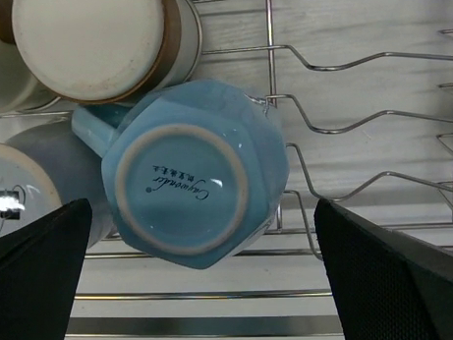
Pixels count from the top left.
Question: Could you estimate how far the grey cup is from the fingertips of the gripper?
Answer: 8.8 cm.

Question: How much lateral travel brings the tool tip in line with the light blue mug?
Answer: Left by 0.3 cm.

